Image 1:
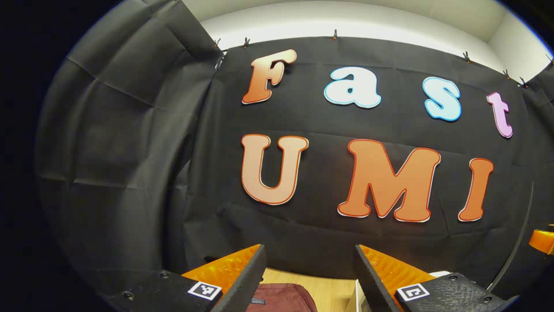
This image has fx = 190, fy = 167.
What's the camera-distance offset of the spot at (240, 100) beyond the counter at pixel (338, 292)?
34.4 centimetres
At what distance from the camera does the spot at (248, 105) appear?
81.2 centimetres
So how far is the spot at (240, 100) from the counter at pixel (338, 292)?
102.0 centimetres
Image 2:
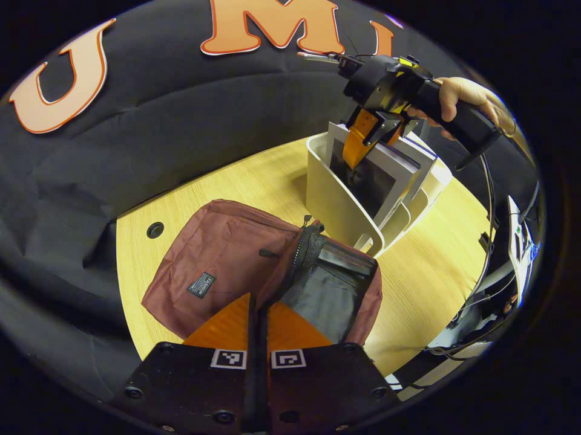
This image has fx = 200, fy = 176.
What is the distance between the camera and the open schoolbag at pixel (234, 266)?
25.2 centimetres
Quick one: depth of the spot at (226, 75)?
26.9 centimetres
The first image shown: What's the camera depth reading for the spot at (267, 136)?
75.7 centimetres
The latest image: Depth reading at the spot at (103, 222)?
35.4 centimetres
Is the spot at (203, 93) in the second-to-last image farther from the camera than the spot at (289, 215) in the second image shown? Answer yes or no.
yes
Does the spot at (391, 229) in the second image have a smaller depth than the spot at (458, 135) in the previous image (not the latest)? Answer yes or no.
yes
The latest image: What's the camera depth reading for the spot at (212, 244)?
26.5 centimetres
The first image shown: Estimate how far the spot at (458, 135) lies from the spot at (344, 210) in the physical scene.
60.6 centimetres
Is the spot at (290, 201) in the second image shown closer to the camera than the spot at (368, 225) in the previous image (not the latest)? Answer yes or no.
yes
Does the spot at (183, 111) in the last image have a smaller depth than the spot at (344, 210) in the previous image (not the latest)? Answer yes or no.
yes
